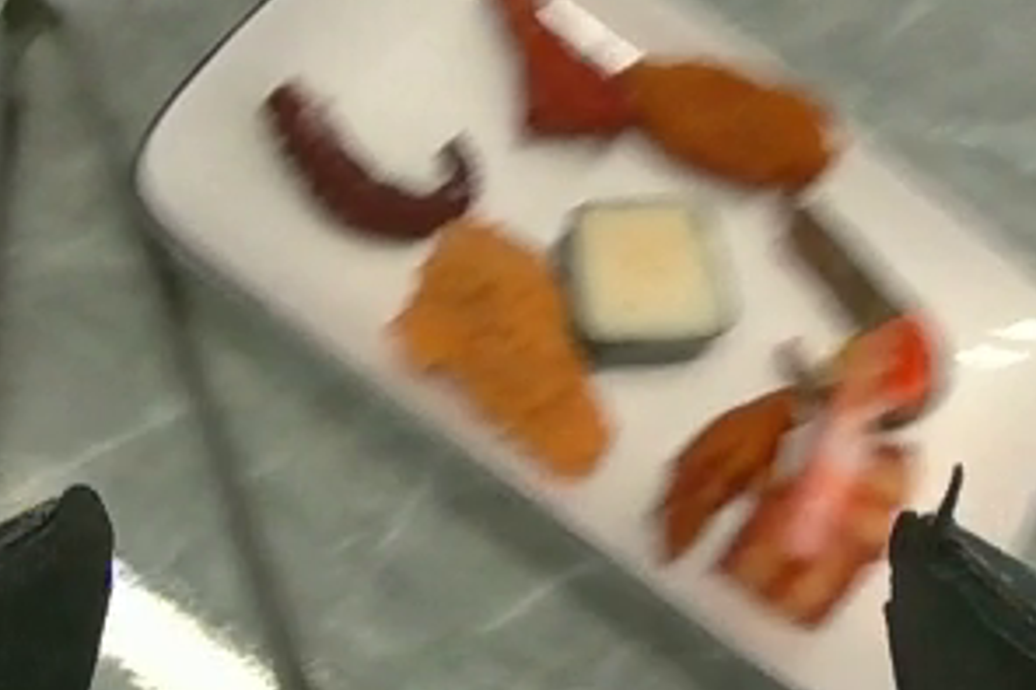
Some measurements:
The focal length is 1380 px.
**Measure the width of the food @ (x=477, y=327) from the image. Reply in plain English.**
Width-wise, the food @ (x=477, y=327) comes in at 1.5 inches.

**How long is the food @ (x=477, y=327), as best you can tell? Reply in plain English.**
At full length, the food @ (x=477, y=327) measures close to 2.2 inches.

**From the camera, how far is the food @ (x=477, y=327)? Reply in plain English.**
The food @ (x=477, y=327) has a depth from the camera of 13.4 inches.

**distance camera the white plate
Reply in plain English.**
Relative to the camera, the white plate sits at a depth of 15.2 inches.

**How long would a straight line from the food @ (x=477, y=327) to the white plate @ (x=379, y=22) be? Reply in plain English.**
The segment joining the food @ (x=477, y=327) and the white plate @ (x=379, y=22) has a length of 4.1 inches.

